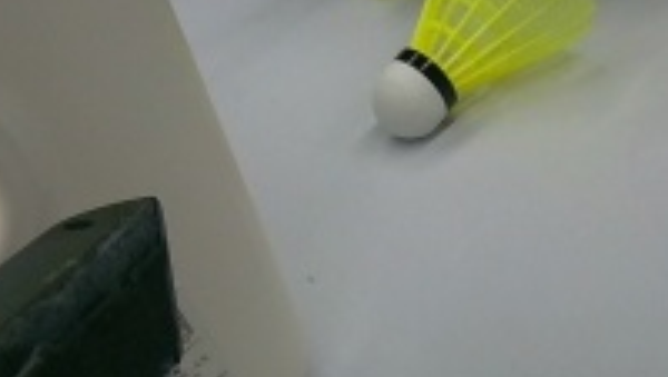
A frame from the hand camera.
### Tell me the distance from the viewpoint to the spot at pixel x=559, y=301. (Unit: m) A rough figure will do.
~0.18 m

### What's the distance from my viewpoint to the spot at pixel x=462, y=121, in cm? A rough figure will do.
~26 cm

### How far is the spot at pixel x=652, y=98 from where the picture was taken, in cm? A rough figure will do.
~24 cm

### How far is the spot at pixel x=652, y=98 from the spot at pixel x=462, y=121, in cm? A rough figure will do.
~7 cm

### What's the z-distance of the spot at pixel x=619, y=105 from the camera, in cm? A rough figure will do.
~24 cm

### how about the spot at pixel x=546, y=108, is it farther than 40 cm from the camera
No

